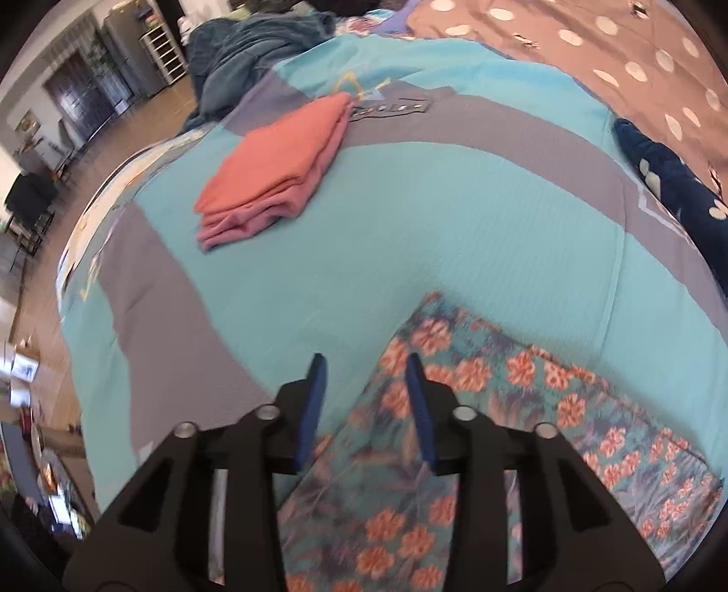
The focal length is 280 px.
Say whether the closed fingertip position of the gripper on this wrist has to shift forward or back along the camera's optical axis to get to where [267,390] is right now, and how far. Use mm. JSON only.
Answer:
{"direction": "forward", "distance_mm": 32}

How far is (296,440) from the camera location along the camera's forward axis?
0.223 ft

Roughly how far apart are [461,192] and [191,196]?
16.98 inches

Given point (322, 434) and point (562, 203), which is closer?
point (322, 434)

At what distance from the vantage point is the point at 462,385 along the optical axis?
13.7 centimetres

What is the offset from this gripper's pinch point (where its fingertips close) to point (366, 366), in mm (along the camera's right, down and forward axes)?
(0, 7, 26)

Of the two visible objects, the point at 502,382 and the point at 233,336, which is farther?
the point at 233,336

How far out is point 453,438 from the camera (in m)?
0.067

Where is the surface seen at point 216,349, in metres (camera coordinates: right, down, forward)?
(-0.115, 0.047, 0.193)

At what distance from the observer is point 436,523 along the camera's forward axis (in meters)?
0.106

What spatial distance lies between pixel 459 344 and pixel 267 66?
673 mm

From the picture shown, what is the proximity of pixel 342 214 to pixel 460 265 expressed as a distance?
11.3 centimetres

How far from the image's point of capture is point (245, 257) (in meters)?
0.279

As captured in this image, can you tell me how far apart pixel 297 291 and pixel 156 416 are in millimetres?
179

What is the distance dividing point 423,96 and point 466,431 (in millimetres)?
385

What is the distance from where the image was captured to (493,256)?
0.168 meters

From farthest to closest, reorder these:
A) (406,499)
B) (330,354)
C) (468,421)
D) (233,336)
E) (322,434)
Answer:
(233,336) → (330,354) → (322,434) → (406,499) → (468,421)

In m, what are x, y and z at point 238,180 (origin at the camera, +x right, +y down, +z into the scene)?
(-0.175, -0.152, 0.343)

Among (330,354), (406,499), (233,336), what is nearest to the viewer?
(406,499)

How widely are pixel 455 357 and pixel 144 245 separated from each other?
0.495 m

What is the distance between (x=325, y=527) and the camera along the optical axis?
11.1 cm

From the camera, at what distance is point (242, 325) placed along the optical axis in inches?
7.72

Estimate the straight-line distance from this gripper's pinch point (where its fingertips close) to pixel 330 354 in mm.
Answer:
41

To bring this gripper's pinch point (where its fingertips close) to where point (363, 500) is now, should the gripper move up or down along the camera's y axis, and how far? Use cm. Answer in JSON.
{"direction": "down", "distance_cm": 7.5}

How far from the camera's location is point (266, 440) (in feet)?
0.219

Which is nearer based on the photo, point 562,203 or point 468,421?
point 468,421

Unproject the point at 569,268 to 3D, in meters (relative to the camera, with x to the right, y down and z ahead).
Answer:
(0.140, -0.014, 0.154)
